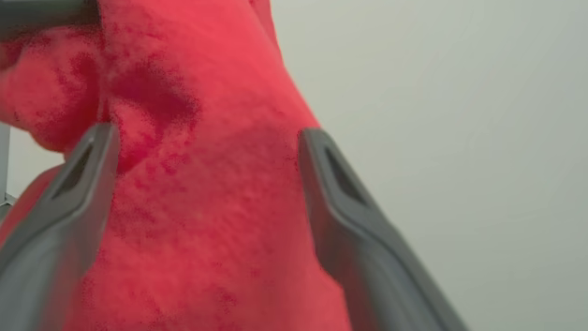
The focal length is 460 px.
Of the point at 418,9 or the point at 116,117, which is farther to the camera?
the point at 418,9

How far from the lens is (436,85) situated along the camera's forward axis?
567 mm

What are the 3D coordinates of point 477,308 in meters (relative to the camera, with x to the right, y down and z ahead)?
(0.230, 0.181, 0.648)

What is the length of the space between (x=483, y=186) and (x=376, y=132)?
137 millimetres

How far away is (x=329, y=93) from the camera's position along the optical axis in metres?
0.602

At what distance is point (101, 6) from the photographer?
97 mm

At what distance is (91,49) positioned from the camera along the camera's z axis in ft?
0.331

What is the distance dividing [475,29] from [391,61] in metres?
0.095

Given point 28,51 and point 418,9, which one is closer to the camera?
point 28,51

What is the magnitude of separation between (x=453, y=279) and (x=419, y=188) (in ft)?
0.424

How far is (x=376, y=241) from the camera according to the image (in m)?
0.084

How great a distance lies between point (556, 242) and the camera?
1.950 ft

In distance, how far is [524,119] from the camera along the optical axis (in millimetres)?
556

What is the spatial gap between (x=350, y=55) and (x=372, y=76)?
0.121 feet

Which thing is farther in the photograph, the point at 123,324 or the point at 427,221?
the point at 427,221

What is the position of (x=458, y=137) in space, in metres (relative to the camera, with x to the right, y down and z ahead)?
(0.191, -0.035, 0.581)

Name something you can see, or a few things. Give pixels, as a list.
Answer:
- hanging cloth [196, 203]

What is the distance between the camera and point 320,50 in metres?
0.587
